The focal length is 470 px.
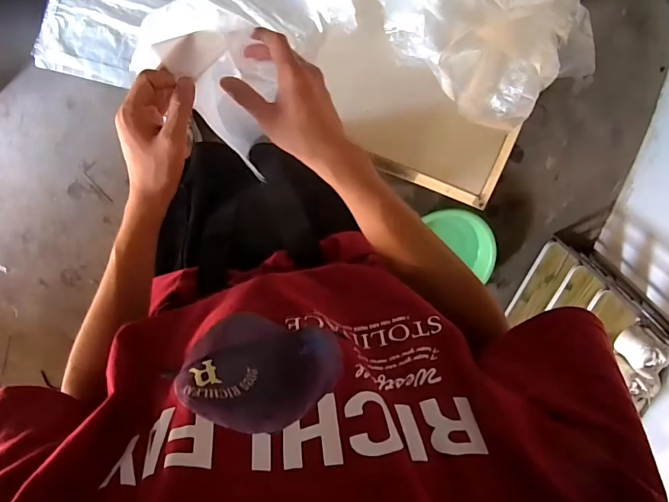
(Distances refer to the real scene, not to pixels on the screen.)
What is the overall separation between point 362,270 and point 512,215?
1.249 metres

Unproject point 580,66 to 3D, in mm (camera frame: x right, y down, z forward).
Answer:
(400, -284, 630)

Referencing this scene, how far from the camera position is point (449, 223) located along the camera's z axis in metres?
1.454

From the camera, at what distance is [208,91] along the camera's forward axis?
0.472 meters

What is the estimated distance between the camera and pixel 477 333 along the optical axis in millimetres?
407

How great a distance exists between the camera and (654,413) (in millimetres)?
991

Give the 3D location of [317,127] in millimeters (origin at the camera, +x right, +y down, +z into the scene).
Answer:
(-15, -112, 413)

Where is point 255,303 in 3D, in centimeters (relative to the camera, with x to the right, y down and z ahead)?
(-6.0, 4.0, 35.3)

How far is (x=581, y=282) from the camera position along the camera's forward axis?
135.2 cm

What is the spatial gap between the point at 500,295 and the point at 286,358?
55.10 inches

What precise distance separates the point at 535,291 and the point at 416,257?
4.177 ft

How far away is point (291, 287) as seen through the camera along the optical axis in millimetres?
370

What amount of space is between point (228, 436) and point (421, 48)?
575 millimetres

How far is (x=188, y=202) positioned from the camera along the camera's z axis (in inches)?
22.59

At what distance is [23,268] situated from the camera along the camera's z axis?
1306mm

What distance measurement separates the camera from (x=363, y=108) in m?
0.711
